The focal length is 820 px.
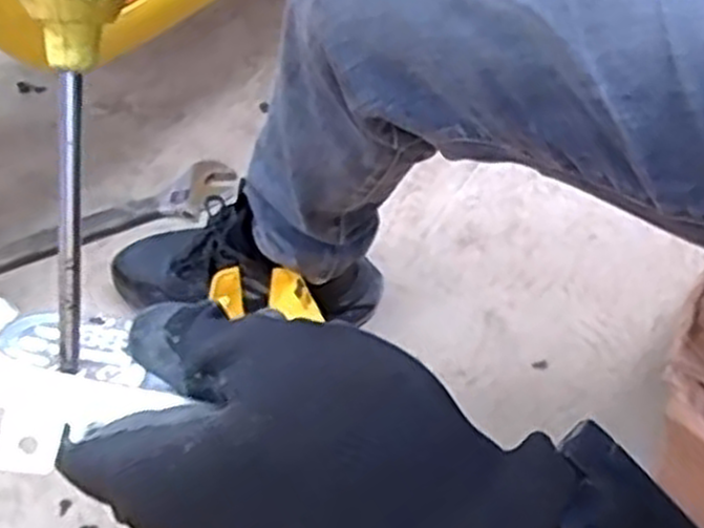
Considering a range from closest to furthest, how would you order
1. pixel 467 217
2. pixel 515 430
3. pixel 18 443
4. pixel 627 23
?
pixel 18 443, pixel 627 23, pixel 515 430, pixel 467 217

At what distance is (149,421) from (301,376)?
0.147 feet

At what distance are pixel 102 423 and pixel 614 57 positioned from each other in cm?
30.5

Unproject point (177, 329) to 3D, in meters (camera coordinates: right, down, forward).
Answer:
(-0.050, 0.019, 0.259)

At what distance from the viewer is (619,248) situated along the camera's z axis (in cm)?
88.0

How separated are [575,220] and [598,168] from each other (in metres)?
0.468

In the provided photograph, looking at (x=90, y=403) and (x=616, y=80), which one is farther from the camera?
(x=616, y=80)

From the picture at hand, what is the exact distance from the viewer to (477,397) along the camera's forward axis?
791mm

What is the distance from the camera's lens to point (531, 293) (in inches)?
33.93

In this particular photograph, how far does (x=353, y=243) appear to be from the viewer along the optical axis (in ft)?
2.459

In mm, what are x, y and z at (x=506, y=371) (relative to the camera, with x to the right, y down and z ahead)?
(152, 104, 807)

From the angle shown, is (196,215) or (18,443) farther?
(196,215)

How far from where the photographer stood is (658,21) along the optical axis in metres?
0.406

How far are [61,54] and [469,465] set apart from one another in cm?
14.4

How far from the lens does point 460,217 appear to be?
3.086ft

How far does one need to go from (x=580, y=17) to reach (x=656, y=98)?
59 millimetres

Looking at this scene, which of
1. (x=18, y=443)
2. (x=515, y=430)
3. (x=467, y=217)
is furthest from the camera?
(x=467, y=217)

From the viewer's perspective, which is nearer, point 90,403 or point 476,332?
point 90,403

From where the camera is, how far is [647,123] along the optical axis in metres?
0.421

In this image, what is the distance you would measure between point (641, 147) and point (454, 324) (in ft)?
1.422

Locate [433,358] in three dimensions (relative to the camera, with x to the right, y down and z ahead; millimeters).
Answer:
(82, 92, 820)

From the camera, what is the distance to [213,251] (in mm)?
815

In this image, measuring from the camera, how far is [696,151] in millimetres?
420
